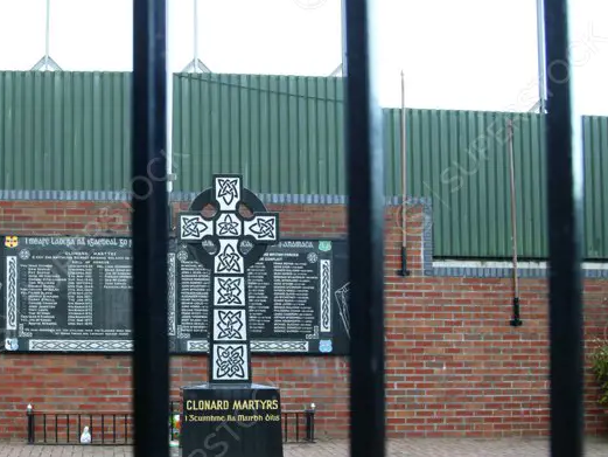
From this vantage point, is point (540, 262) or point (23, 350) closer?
point (23, 350)

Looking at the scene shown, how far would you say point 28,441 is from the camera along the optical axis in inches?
340

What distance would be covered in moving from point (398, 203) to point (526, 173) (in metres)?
1.79

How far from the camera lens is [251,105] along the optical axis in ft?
32.5

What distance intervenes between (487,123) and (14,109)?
6.08m

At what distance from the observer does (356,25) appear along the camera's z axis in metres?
0.90

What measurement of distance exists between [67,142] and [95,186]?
668mm

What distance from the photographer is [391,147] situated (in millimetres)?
10302

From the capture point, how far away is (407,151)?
10.3 meters

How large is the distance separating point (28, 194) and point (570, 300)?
351 inches

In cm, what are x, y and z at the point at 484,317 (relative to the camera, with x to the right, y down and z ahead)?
(226, 114, 1013)

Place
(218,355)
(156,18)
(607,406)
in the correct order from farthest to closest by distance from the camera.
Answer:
(607,406), (218,355), (156,18)

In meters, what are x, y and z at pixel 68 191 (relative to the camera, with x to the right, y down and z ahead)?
(-2.90, -0.47, 9.19)

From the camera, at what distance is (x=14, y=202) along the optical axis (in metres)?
8.97

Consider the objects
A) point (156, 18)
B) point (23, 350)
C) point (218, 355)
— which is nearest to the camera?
point (156, 18)

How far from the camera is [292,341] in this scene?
9.47 metres

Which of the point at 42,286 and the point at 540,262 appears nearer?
the point at 42,286

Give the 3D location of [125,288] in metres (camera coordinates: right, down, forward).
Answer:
(-2.18, 0.72, 9.16)

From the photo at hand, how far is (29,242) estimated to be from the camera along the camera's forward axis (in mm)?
8906

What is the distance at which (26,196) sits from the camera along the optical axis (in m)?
9.02

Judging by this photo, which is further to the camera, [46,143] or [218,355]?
[46,143]

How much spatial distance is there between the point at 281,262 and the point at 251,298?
1.93 feet

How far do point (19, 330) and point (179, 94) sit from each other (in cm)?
353
